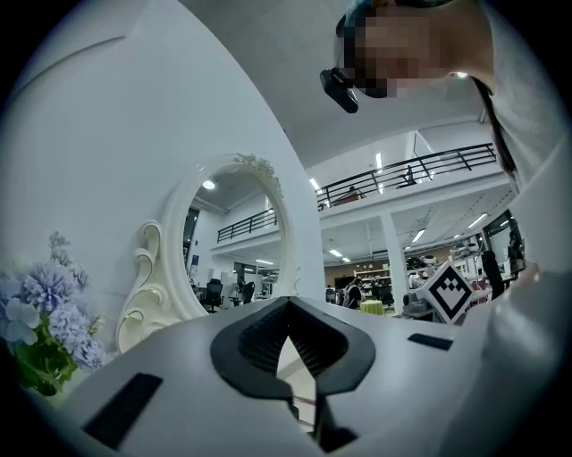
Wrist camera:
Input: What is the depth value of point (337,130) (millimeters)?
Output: 3551 millimeters
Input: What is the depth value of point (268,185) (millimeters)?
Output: 616 millimeters
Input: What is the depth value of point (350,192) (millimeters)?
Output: 3390 millimeters
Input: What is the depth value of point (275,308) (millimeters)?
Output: 88 millimeters
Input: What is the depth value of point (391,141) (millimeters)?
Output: 3367 millimeters
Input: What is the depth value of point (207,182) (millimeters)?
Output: 367 millimeters
